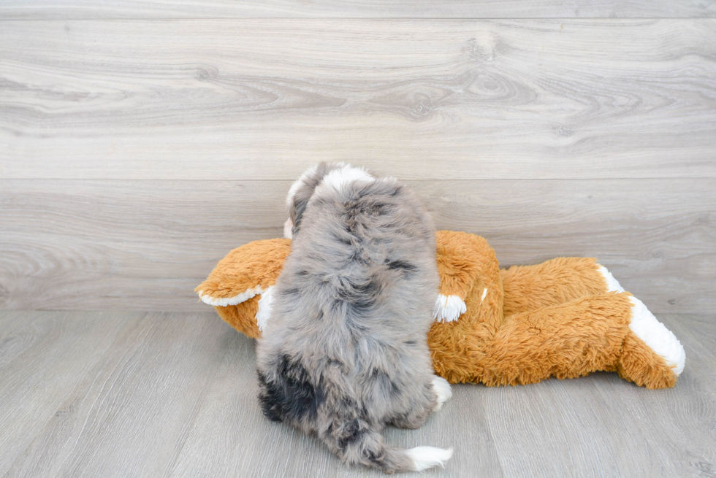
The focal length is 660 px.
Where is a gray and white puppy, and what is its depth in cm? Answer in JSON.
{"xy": [355, 318], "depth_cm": 56.4}
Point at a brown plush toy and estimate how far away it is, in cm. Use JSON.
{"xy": [492, 314], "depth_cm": 66.7}
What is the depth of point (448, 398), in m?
0.64
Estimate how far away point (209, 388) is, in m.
0.67
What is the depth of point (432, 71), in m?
0.71
